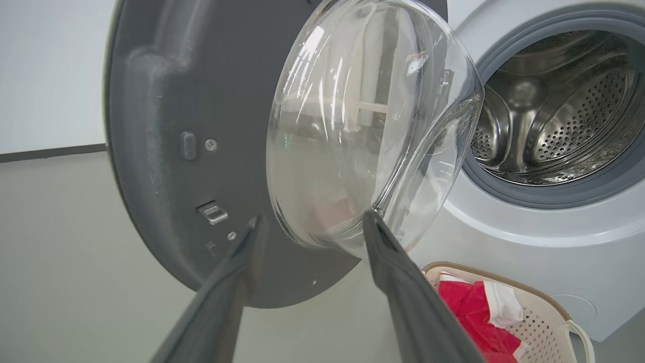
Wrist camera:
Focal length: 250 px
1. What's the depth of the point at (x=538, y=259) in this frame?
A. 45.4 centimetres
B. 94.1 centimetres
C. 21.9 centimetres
A
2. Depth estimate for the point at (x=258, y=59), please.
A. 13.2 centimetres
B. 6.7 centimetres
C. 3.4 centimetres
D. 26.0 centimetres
A
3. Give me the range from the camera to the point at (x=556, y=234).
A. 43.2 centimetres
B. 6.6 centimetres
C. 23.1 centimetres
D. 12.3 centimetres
A
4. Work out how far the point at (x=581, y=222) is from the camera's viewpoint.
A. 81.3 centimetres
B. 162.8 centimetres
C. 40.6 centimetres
C
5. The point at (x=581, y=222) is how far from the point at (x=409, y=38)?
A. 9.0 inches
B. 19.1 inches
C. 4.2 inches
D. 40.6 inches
B
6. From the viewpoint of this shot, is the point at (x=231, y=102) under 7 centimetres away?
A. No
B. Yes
A
